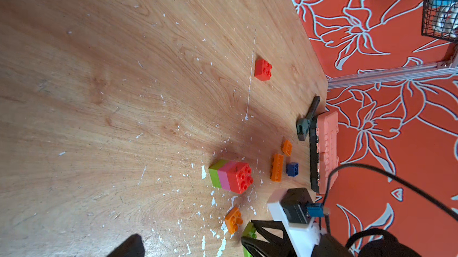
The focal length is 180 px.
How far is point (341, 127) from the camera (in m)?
0.837
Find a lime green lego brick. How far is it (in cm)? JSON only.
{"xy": [213, 169], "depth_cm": 28.2}
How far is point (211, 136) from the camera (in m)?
0.294
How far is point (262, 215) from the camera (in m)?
0.423
